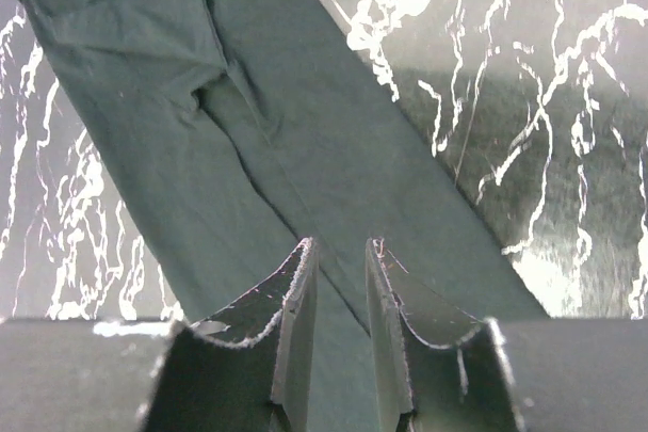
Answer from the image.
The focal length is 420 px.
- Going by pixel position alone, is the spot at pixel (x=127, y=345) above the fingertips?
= no
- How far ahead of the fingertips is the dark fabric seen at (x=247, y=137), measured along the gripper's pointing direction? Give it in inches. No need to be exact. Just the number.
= 8
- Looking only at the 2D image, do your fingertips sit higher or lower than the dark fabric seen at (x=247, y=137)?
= lower
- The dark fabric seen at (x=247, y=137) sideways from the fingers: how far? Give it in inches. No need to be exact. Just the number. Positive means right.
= -3
